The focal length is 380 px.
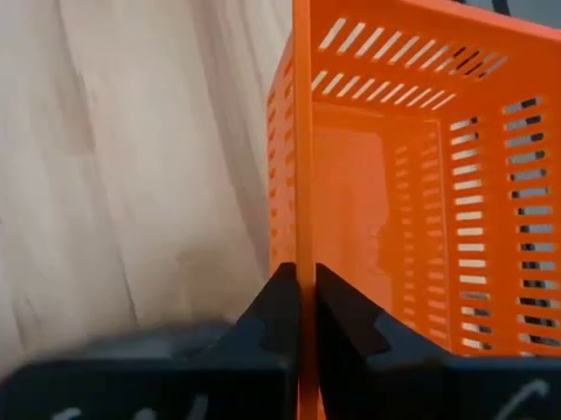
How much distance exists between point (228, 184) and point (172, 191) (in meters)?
0.052

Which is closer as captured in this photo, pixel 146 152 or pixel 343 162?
pixel 343 162

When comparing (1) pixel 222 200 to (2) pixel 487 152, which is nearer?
(2) pixel 487 152

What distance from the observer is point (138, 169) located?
13.40 inches

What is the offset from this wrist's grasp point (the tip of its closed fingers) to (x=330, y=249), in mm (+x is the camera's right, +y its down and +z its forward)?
(16, 0, 76)

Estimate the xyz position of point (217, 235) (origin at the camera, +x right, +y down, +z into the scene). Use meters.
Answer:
(-0.059, 0.024, 0.353)

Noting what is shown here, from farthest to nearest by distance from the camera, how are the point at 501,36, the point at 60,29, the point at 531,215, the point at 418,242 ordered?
1. the point at 60,29
2. the point at 418,242
3. the point at 531,215
4. the point at 501,36

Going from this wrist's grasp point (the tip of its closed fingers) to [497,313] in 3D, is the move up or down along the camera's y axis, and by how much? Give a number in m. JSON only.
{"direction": "down", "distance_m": 0.029}

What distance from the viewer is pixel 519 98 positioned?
178 mm

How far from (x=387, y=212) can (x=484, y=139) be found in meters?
0.060

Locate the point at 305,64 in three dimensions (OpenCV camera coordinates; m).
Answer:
(0.007, -0.042, 0.108)

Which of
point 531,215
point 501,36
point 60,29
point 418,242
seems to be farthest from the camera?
point 60,29

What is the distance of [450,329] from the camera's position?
7.57 inches

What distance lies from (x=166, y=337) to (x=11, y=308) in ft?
0.430

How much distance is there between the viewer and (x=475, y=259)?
0.191 meters

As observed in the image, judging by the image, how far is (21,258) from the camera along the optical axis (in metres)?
0.312

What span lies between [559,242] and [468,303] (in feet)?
0.167

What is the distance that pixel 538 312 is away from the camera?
6.49 inches

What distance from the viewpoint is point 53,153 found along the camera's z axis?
0.324 meters

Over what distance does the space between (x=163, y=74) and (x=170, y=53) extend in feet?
0.072

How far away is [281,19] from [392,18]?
0.900 ft

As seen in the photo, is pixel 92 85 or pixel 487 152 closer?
pixel 487 152

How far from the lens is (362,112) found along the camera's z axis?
0.653ft

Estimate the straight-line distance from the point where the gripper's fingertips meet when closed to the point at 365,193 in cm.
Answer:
9.6

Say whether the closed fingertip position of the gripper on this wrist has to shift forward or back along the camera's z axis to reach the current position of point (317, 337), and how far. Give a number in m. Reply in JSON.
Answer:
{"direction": "back", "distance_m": 0.021}

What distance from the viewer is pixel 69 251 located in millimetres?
321

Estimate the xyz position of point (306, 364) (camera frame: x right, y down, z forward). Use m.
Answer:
(0.006, 0.037, 0.091)
